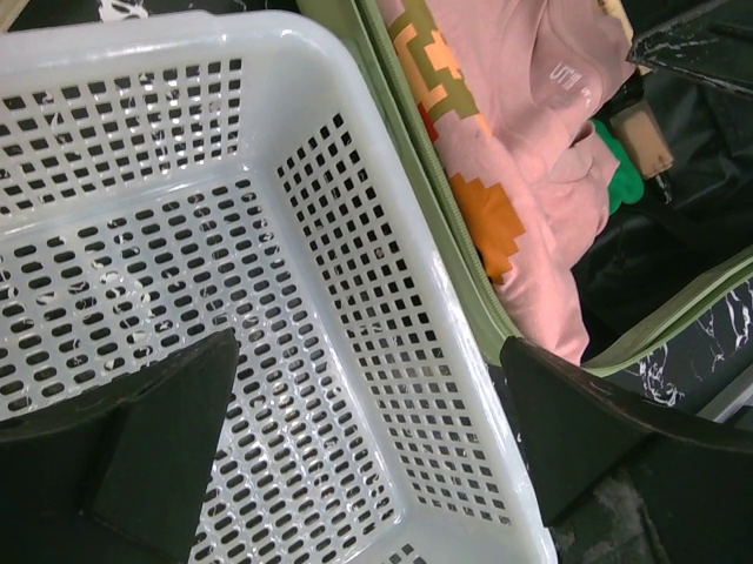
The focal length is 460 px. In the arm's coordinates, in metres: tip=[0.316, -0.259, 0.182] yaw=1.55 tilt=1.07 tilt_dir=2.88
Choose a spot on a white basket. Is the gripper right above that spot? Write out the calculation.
White basket: at (153, 48)
Spot straight below the gripper: (269, 350)
Offset right in the picture ≈ -0.077 m
Offset up in the picture ≈ 0.122 m
Picture right, in the arm's axes = (cos(yaw), sin(yaw)) = (cos(1.55), sin(1.55)) = (0.021, 1.000)
Picture up, in the arm's axes = (-sin(yaw), cos(yaw)) = (-1.000, 0.021)
Move = offset right * picture right + offset up * picture up = -0.077 * (0.021, 1.000) + 0.122 * (-1.000, 0.021) = (-0.124, -0.074) m
New position = tip + move = (0.316, -0.259) + (-0.124, -0.074) = (0.192, -0.333) m
Distance to move = sqrt((-0.124)^2 + (-0.074)^2) = 0.144 m
Lined up (within 0.02 m)? 0.144 >= 0.02, so no
